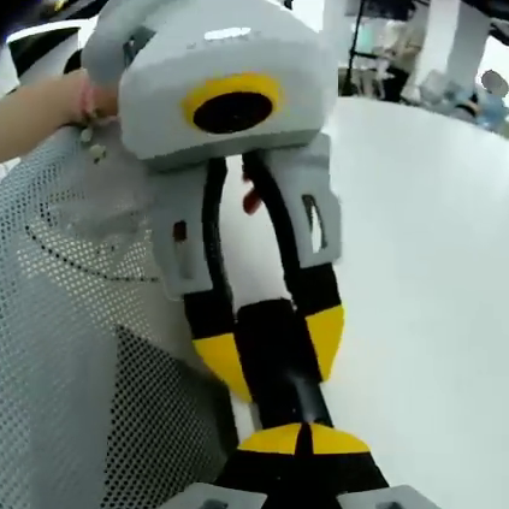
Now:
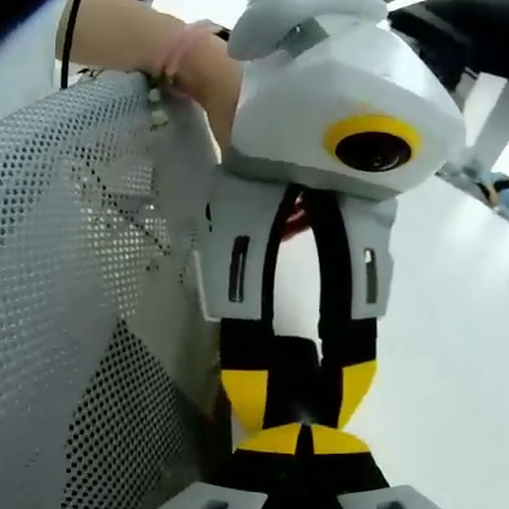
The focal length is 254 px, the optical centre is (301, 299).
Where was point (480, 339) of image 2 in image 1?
[487, 258]
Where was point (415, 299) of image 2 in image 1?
[406, 230]
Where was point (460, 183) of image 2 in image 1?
[442, 109]
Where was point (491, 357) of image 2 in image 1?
[502, 275]
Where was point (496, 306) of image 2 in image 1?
[499, 221]
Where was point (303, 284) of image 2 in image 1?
hidden
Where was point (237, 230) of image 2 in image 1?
[173, 218]
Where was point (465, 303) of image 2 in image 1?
[463, 225]
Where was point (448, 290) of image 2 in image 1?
[441, 215]
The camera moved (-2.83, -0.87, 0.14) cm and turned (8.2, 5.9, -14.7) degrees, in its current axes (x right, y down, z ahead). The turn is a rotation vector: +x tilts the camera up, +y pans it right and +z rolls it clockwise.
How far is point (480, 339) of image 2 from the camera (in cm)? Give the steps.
Match in image 1: (487, 258)
Lens distortion: too large to triangulate
Depth by eye ~ 23.6 cm
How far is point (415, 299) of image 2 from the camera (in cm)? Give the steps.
Match in image 1: (406, 230)
Lens distortion: too large to triangulate
Depth by eye ~ 24.0 cm
